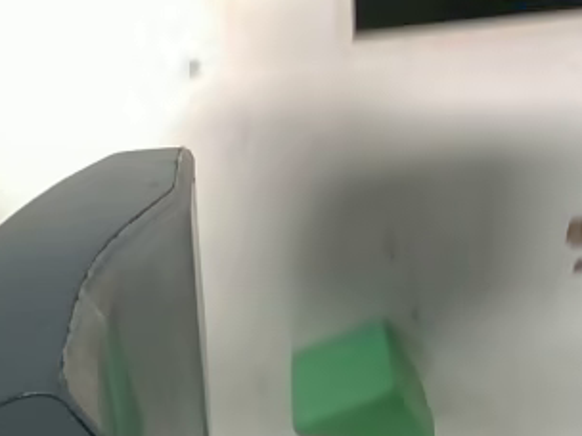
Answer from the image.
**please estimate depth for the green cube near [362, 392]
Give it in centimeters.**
I'd say 27.4 cm.

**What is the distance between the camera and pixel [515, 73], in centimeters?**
Maybe 24.8 cm.

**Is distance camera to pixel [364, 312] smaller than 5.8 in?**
nope

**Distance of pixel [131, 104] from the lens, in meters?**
Depth: 0.250 m.

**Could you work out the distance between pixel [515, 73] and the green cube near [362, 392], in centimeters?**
About 12.0 cm.

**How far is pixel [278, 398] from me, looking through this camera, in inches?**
Around 12.4 in.

